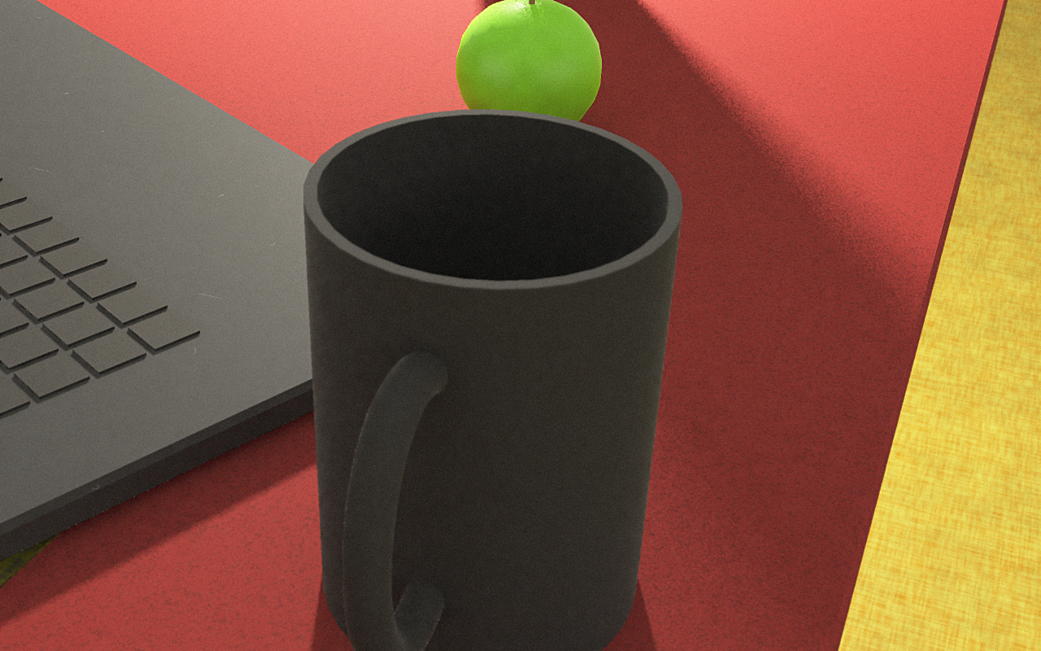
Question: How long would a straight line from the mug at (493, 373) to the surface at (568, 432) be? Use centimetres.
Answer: 2.5 centimetres

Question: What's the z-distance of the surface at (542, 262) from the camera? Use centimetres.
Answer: 35.5 centimetres

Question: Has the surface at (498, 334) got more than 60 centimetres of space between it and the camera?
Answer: nope

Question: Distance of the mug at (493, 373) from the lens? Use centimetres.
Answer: 27.9 centimetres

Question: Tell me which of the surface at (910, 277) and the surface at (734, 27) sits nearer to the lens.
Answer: the surface at (910, 277)

